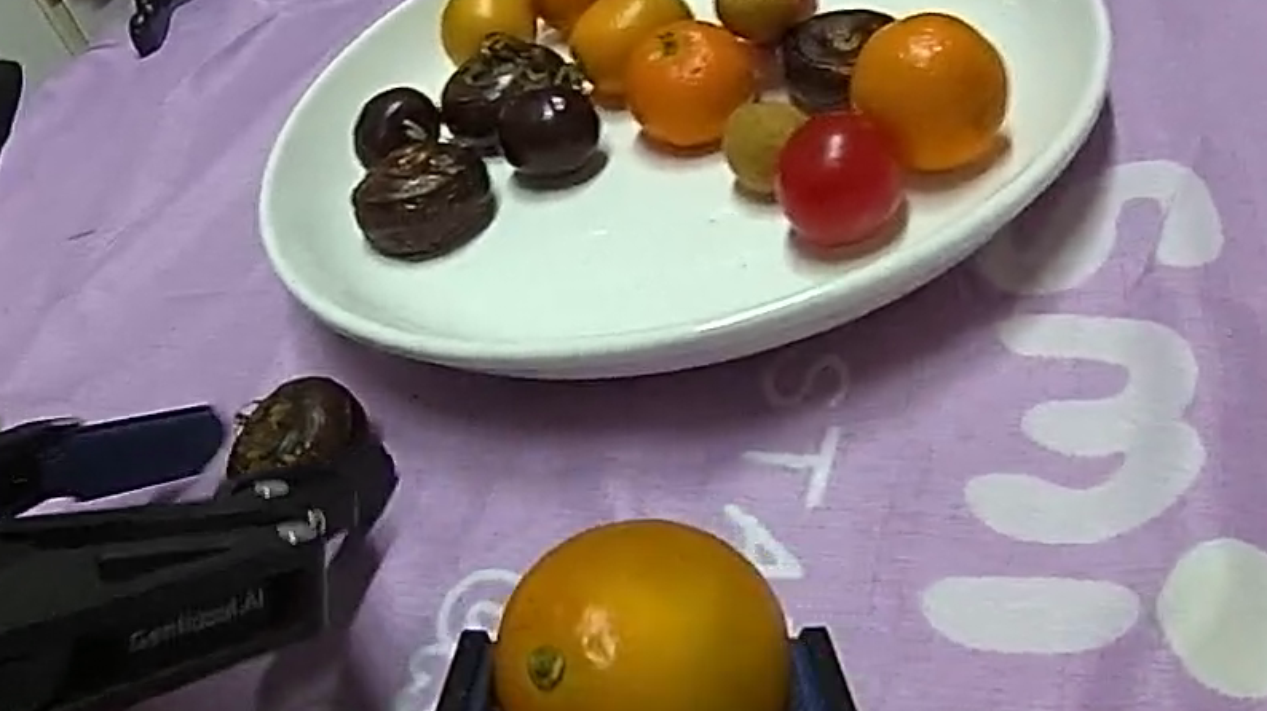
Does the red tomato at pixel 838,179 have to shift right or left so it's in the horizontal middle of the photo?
left
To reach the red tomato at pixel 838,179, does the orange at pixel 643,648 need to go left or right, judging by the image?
right
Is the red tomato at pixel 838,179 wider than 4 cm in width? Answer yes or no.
no
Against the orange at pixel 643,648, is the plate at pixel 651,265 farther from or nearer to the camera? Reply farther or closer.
farther
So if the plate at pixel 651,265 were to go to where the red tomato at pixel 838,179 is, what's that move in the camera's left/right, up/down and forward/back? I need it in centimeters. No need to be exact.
right 4 cm, up 2 cm and back 3 cm
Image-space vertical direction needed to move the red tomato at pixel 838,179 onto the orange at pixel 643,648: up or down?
down
